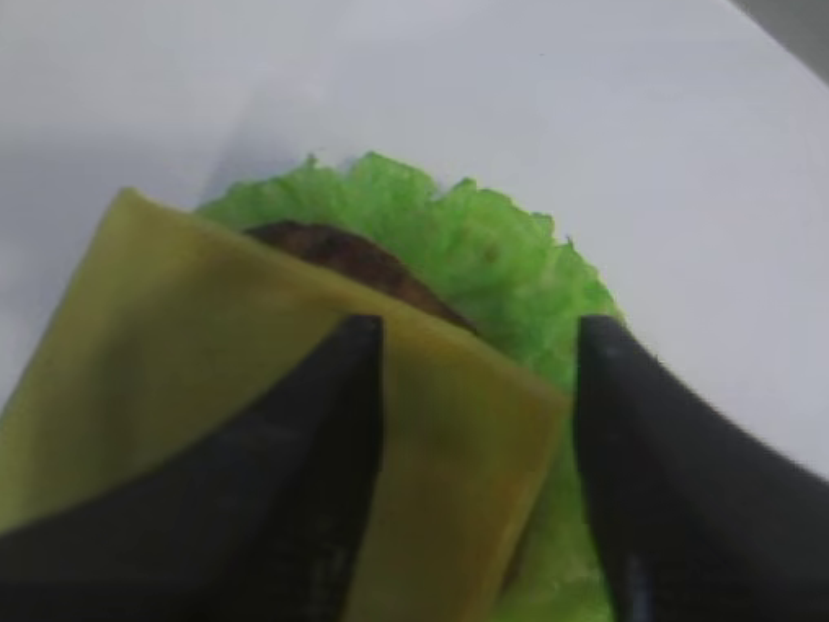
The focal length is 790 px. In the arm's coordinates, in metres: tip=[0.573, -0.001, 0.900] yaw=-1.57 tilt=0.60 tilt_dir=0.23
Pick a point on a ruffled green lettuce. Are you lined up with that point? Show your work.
Ruffled green lettuce: at (493, 253)
Going straight down, the gripper lands at: (492, 375)
Offset right in the image ≈ -0.003 m
Offset up in the image ≈ 0.025 m
Image right, in the arm's axes = (cos(yaw), sin(yaw)) = (cos(-1.57), sin(-1.57)) = (0.001, -1.000)
Image up, in the arm's axes = (-sin(yaw), cos(yaw)) = (1.000, 0.001)
Move = offset right · image right + offset up · image up = -0.003 · (0.001, -1.000) + 0.025 · (1.000, 0.001) = (0.025, 0.003) m
New position = tip + move = (0.573, -0.001) + (0.025, 0.003) = (0.598, 0.002) m
Length of the move = √(0.025² + 0.003²) = 0.025 m
Lined up (within 0.02 m)? 0.025 ≥ 0.02, so no
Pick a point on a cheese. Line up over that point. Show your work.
Cheese: at (248, 382)
Going straight down, the gripper lands at: (492, 375)
Offset right in the image ≈ -0.043 m
Offset up in the image ≈ -0.001 m
Image right, in the arm's axes = (cos(yaw), sin(yaw)) = (cos(-1.57), sin(-1.57)) = (0.001, -1.000)
Image up, in the arm's axes = (-sin(yaw), cos(yaw)) = (1.000, 0.001)
Move = offset right · image right + offset up · image up = -0.043 · (0.001, -1.000) + (-0.001) · (1.000, 0.001) = (-0.001, 0.043) m
New position = tip + move = (0.573, -0.001) + (-0.001, 0.043) = (0.572, 0.042) m
Length of the move = √((-0.001)² + 0.043²) = 0.043 m
Already lined up (within 0.02 m)? 0.043 ≥ 0.02, so no
